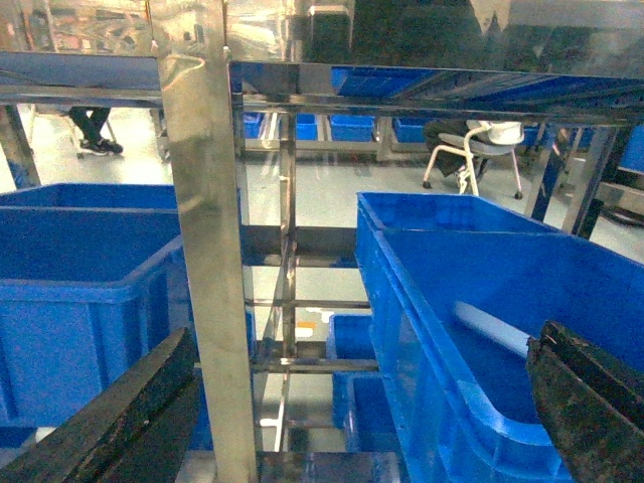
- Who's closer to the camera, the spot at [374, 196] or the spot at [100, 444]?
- The spot at [100, 444] sits closer.
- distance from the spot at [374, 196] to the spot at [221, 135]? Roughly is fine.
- ~33 in
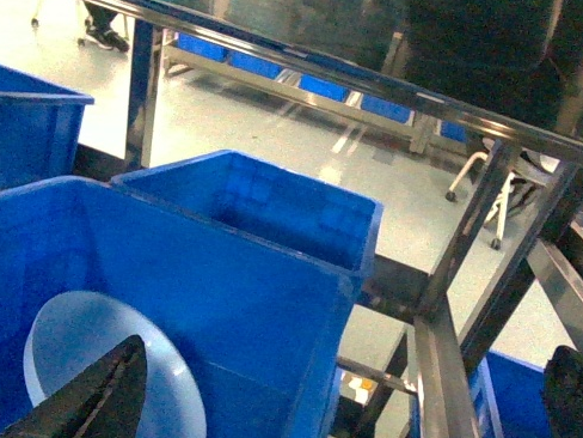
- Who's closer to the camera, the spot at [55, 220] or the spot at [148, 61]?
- The spot at [55, 220] sits closer.
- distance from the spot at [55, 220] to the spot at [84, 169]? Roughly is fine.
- ~23 in
